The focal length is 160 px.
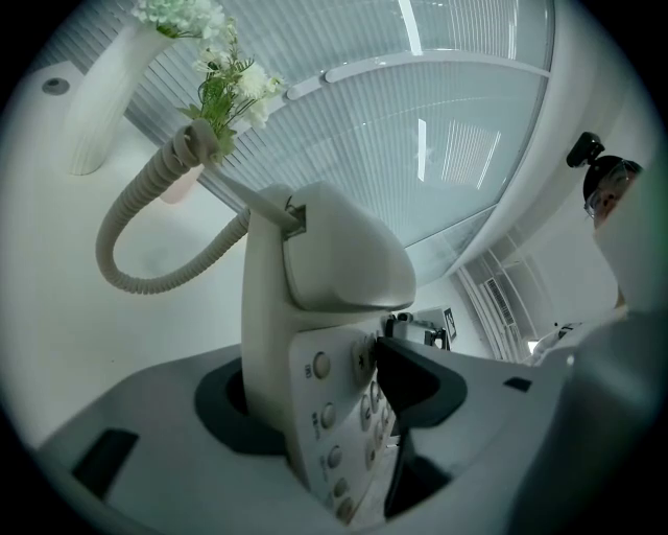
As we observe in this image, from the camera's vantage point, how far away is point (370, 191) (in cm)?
59.6

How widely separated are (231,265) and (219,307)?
4.50 inches

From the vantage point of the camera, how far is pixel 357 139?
1.307 ft

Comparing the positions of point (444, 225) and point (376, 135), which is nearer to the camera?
point (376, 135)

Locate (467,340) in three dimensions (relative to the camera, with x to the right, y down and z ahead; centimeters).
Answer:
(256.0, 145.1, 239.0)

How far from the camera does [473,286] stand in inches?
93.97

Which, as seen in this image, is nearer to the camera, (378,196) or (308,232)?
(308,232)

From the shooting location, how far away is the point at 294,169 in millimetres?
428

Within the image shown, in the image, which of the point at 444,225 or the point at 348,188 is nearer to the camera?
the point at 348,188

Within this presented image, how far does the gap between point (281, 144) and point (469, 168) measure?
35.08 inches

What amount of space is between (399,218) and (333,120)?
605 millimetres

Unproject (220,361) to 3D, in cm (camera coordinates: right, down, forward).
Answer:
(-4.7, 3.9, 5.0)

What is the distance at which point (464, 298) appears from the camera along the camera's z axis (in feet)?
8.779

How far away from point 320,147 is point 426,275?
234.7cm

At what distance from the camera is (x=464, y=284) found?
8.362 feet

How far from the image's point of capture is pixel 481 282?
2.407 m

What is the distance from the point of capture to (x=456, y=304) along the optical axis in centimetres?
266.7
